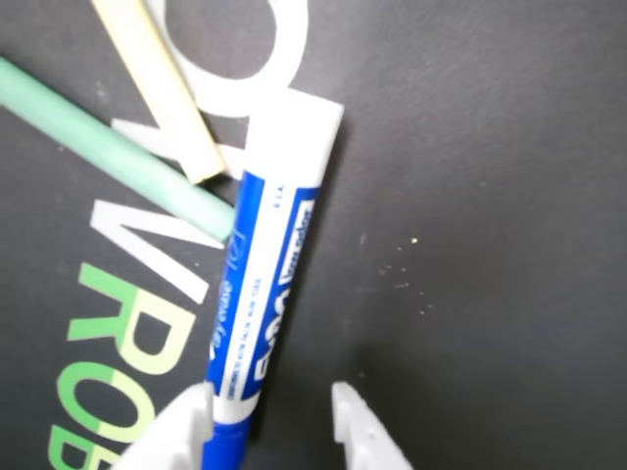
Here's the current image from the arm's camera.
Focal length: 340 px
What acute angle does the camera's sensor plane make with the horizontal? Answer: 22 degrees
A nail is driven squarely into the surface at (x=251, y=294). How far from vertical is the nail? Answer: 8 degrees
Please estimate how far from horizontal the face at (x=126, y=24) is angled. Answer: 21 degrees
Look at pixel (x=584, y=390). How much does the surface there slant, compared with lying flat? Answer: 0 degrees
